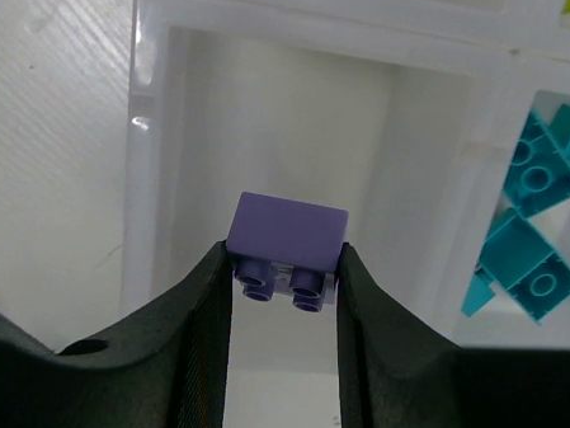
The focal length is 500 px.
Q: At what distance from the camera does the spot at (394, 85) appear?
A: 0.236 metres
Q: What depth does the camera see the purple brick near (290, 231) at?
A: 0.139 metres
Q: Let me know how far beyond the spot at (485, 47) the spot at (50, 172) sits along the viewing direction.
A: 0.086 metres
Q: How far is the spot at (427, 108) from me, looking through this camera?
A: 0.200 metres
